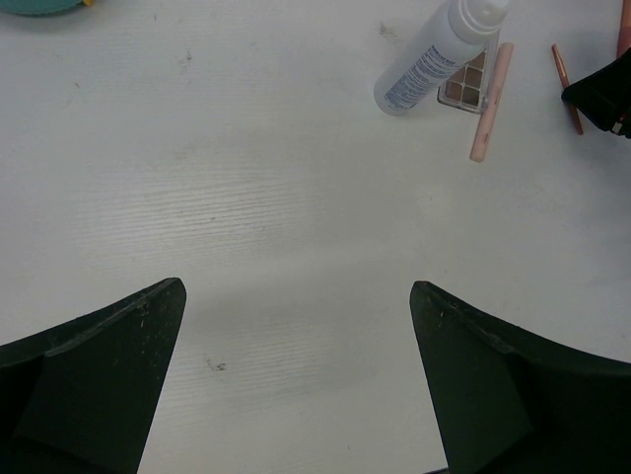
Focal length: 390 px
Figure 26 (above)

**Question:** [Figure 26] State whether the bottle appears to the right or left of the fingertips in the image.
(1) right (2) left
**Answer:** 1

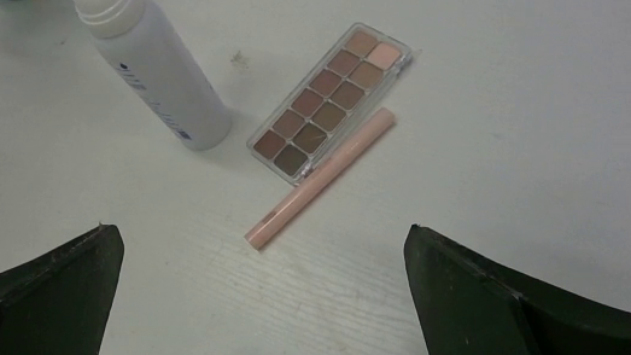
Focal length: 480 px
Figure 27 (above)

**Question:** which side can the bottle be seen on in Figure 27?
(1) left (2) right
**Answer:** 1

